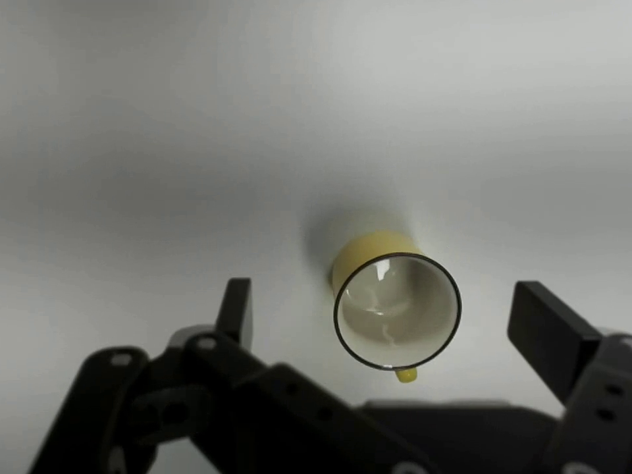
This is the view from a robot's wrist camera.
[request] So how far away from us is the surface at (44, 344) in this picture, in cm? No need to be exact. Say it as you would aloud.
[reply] Forty-four centimetres.
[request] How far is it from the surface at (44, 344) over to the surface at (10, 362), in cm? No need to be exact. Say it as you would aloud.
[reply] Four centimetres.
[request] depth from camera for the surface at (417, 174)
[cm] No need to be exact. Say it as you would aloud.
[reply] Forty-one centimetres.
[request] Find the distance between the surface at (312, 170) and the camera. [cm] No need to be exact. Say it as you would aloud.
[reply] Forty-one centimetres.
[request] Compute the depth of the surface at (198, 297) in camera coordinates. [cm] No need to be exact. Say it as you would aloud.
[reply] Forty-three centimetres.
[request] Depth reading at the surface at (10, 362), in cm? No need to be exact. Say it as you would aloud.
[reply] Forty-four centimetres.
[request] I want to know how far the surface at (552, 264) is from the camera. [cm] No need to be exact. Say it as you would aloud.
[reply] Forty-five centimetres.
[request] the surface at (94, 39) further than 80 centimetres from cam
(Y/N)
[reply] N.
